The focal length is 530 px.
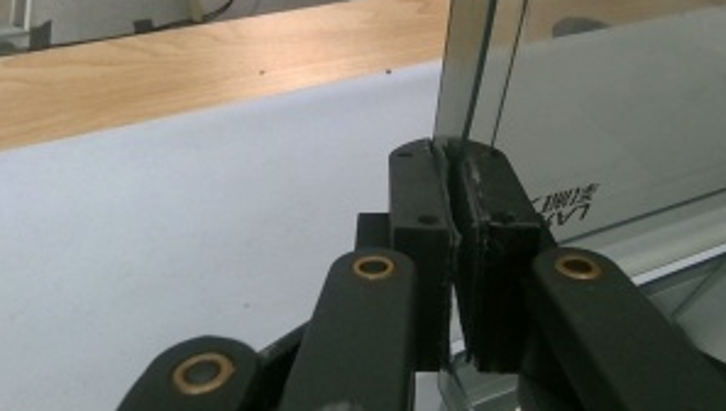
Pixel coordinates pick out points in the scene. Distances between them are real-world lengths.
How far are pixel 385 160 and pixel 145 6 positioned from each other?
1.56 m

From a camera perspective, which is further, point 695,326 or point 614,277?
point 695,326

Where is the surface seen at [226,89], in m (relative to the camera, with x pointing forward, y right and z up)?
(0.291, -0.075, 0.064)

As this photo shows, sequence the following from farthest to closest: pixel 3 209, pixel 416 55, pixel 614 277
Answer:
pixel 416 55, pixel 3 209, pixel 614 277

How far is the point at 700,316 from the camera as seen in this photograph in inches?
6.66

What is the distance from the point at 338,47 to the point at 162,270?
0.18 metres

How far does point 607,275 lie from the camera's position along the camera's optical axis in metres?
0.07

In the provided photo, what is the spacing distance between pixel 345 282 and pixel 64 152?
0.672ft

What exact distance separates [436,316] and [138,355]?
0.428 ft

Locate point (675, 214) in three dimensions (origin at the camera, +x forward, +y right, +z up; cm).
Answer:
(17.4, 10.6, -0.3)

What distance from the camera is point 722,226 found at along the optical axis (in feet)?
0.58

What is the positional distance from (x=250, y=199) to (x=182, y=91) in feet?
0.35

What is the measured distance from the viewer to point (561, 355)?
0.208ft

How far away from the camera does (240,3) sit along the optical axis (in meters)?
1.59

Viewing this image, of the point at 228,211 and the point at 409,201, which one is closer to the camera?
the point at 409,201

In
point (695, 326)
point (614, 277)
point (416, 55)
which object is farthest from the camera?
point (416, 55)

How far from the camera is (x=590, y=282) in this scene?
0.223 ft

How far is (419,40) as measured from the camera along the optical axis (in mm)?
326

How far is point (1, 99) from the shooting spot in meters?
0.28

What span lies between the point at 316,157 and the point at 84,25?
4.985ft

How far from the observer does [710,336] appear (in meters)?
0.17

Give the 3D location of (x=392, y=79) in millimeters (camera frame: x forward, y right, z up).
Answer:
(267, 15, 64)

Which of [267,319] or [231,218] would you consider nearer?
[267,319]
